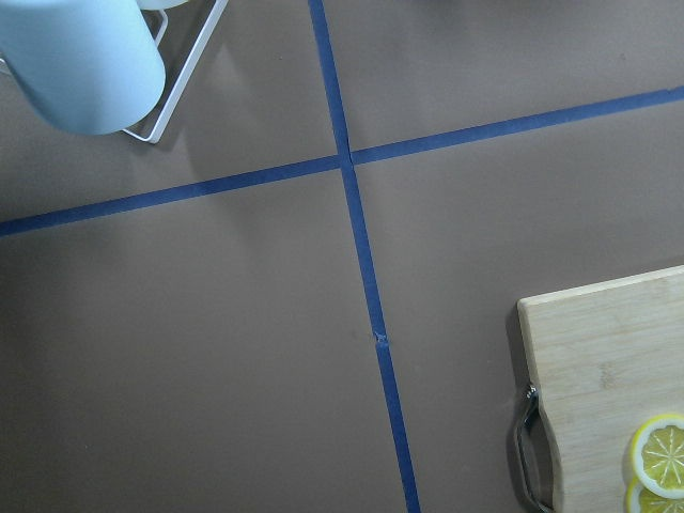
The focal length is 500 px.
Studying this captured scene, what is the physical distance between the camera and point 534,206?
359mm

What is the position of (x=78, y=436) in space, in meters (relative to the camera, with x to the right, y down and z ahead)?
(-0.200, 0.134, 0.375)

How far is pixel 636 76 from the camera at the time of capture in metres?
0.351

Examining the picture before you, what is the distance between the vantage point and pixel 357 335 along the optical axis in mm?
368

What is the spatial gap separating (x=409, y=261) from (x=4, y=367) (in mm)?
313

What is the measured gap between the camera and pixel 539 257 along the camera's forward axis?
1.187 feet

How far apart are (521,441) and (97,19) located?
0.374 meters

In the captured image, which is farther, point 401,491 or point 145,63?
point 401,491

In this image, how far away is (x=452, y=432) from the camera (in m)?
0.373

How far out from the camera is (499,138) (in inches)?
14.00

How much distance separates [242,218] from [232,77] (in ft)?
0.329

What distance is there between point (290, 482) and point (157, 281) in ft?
0.594

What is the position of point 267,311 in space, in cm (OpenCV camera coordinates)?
(-5.5, 3.8, 36.7)

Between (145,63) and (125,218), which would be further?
(125,218)

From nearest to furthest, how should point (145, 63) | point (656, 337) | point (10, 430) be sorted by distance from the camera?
point (145, 63) → point (656, 337) → point (10, 430)

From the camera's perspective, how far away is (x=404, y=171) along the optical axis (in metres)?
0.358

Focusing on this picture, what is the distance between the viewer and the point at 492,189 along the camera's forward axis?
1.176ft

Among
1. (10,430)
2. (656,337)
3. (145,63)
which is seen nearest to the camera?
(145,63)

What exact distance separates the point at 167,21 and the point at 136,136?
0.270 feet

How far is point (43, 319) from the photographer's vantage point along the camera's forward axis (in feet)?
1.208

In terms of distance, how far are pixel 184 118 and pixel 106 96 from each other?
10.5cm

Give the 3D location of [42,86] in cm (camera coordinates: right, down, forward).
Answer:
(-14.5, -8.4, 23.8)
